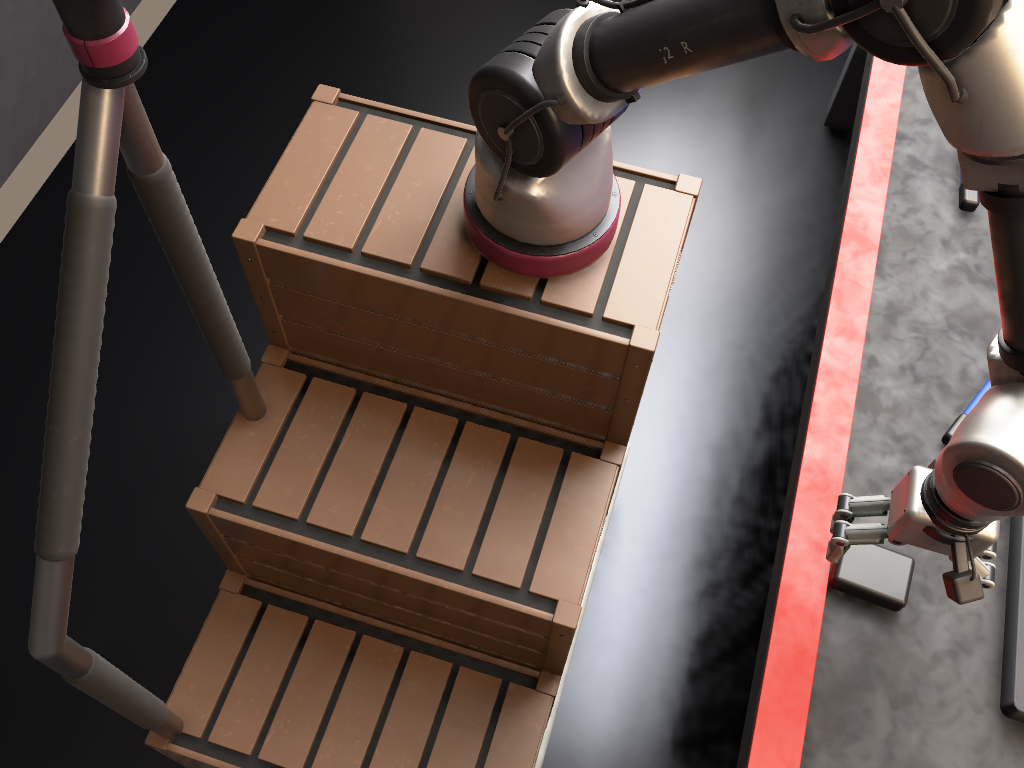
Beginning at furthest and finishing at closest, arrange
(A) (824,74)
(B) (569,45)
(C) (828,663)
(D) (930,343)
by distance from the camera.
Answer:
(A) (824,74) → (D) (930,343) → (C) (828,663) → (B) (569,45)

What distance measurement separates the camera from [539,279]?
3.618ft

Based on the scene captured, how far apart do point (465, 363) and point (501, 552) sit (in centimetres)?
23.5

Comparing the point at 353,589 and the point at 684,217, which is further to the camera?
the point at 353,589

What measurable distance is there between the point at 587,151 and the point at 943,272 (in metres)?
0.565

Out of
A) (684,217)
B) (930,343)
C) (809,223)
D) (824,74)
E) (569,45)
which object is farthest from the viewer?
(824,74)

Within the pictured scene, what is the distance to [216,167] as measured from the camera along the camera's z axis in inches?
89.78

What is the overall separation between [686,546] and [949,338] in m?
0.749

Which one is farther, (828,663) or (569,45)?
(828,663)

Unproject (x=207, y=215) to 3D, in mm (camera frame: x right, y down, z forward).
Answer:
(-695, -385, 2209)

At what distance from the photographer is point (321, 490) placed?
3.956 feet

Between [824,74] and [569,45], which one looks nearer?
[569,45]

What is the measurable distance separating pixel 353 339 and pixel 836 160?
155.9cm

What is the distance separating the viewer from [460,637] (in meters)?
1.324

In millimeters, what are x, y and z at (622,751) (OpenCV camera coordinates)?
(189, 629, 1657)

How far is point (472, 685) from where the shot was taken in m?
1.318

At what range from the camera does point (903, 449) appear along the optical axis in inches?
45.28

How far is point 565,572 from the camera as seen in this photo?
45.73 inches

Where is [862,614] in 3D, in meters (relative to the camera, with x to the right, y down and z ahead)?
(0.380, 0.250, 1.050)

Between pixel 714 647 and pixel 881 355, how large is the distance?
2.450 feet

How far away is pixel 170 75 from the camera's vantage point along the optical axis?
2425 mm

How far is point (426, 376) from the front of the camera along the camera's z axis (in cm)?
125.6

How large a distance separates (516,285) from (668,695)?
944 mm
